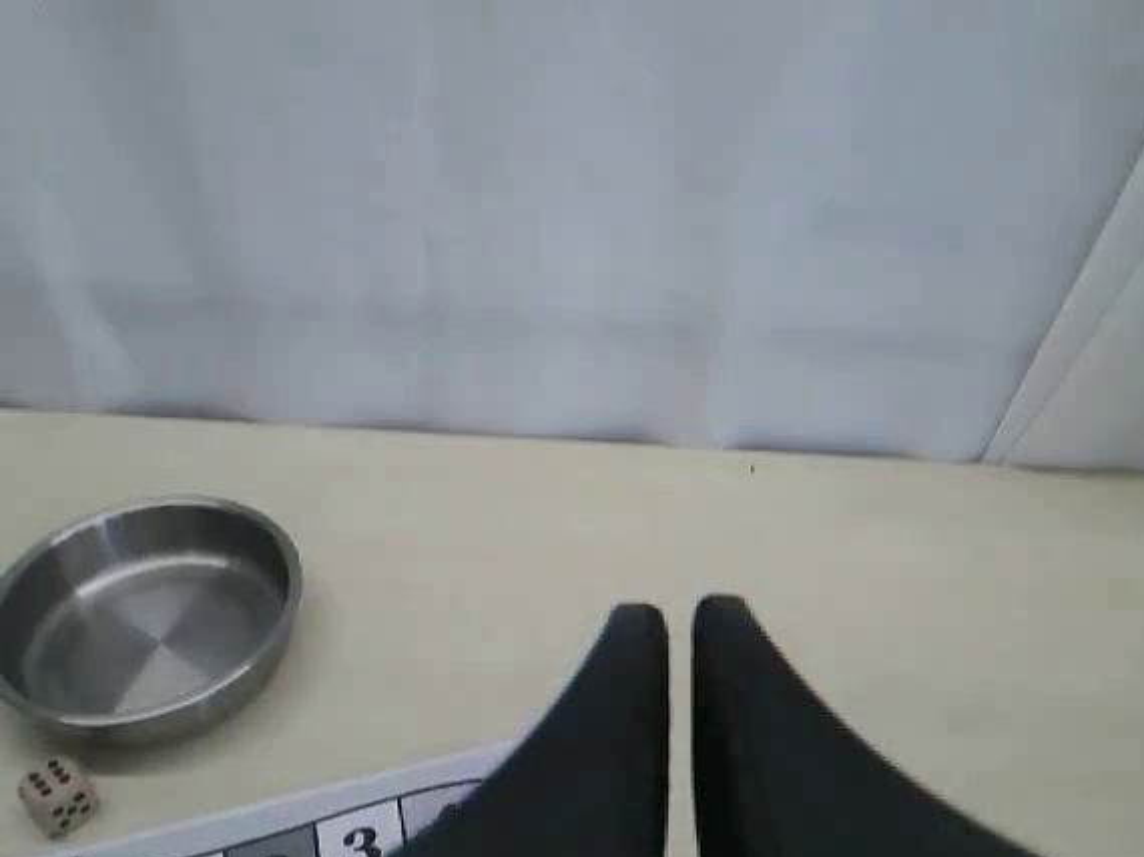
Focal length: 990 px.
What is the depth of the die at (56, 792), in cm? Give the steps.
True span ≈ 3.9 cm
Edges: (39, 764), (77, 826)
Span in pixels = √((77 − 39)² + (826 − 764)²) = 73 px
Depth = focal length × true span ÷ span in pixels = 990 × 3.9 ÷ 73 = 52.9 cm
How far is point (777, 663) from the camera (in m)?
0.097
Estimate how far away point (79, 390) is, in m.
0.801
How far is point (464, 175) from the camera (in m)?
0.678
